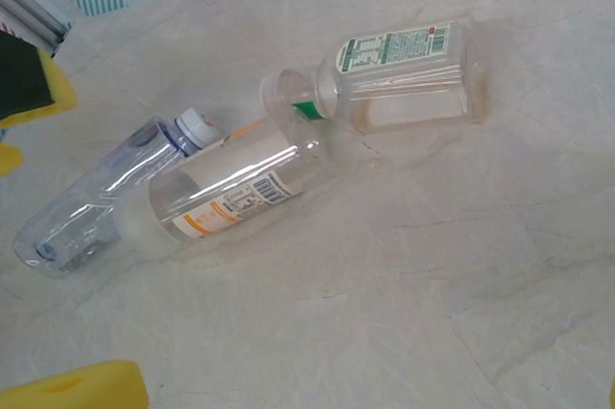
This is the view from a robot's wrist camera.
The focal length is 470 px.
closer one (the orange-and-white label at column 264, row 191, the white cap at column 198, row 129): orange-and-white label
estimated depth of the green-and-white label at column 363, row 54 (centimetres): 30.7
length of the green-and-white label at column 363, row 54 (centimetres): 7.4
